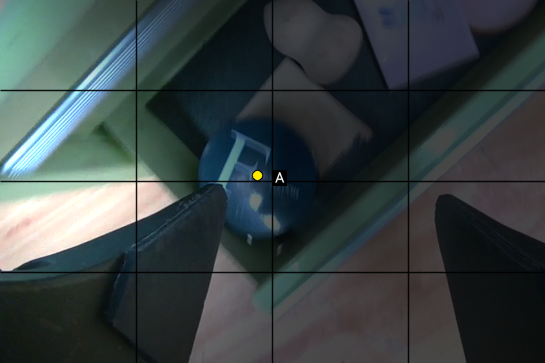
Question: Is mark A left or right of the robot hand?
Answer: In the photo, mark A is found to the left of the gripper.

